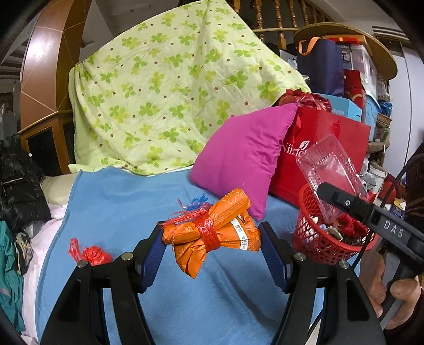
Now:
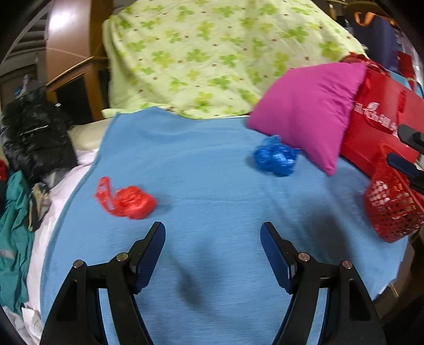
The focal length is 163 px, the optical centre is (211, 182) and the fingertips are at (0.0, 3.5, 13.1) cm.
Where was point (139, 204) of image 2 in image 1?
[100, 260]
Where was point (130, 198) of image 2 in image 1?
[93, 255]
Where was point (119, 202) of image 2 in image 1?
[86, 258]
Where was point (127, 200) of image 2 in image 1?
[91, 256]
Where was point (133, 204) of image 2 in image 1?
[96, 259]
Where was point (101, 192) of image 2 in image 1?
[72, 250]
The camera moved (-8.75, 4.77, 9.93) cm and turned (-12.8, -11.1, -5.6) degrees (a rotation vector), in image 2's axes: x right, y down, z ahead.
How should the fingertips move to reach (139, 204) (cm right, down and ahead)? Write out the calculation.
In image 1: (100, 260)
Lens distortion: too large to triangulate
Depth by eye ≈ 25.7 cm
Right of the camera ≈ -12.3 cm
Down from the camera ≈ 3.9 cm
Offset = (right, down, depth) - fingertips = (-12.3, 3.9, 25.7) - (0.0, 3.5, 13.1) = (-12.3, 0.4, 12.6) cm
Would the fingertips close on that exact spot? no
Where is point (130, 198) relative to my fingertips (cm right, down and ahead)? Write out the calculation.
In image 1: (93, 255)
Lens distortion: too large to triangulate
Depth by eye ≈ 26.0 cm
Right of the camera ≈ -14.2 cm
Down from the camera ≈ 2.9 cm
Offset = (right, down, depth) - fingertips = (-14.2, 2.9, 26.0) - (0.0, 3.5, 13.1) = (-14.2, -0.6, 12.9) cm
Would the fingertips close on that exact spot? no
